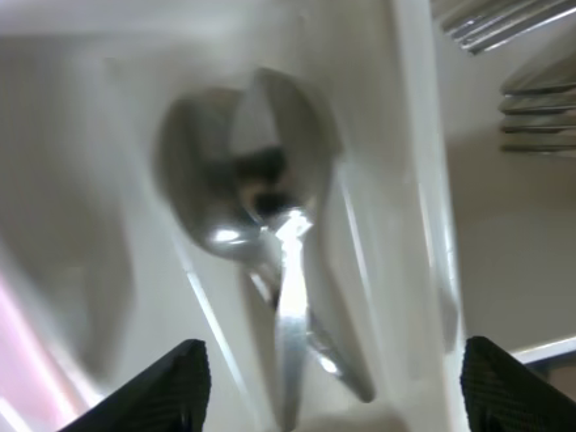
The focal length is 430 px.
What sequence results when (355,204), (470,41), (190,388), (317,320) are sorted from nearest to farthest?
1. (190,388)
2. (470,41)
3. (355,204)
4. (317,320)

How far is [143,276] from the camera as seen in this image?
0.143 metres

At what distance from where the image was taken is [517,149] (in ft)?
0.395

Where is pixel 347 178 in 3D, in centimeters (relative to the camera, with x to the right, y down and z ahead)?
(1.8, -1.1, 12.8)

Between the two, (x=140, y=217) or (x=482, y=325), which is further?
(x=140, y=217)

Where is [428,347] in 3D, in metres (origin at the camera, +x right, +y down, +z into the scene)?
(0.053, 0.050, 0.156)

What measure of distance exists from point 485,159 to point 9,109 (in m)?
0.132

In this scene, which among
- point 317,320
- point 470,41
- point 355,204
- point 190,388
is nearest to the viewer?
point 190,388

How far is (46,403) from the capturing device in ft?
0.545

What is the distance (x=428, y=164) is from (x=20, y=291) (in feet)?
0.438

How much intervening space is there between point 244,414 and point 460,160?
128 mm

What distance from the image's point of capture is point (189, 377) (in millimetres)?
87

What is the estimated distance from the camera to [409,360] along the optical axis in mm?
159

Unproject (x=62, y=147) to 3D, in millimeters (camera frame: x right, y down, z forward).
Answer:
(-61, -19, 123)

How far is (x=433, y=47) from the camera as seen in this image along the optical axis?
0.109 meters

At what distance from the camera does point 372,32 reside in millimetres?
108

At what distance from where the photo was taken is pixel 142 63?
114mm

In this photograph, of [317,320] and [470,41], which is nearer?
[470,41]

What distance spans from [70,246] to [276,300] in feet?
0.217

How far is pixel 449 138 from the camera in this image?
12.0 cm

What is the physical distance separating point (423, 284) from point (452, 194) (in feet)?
0.113

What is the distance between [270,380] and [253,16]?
0.127 metres

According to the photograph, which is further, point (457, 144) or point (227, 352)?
point (227, 352)
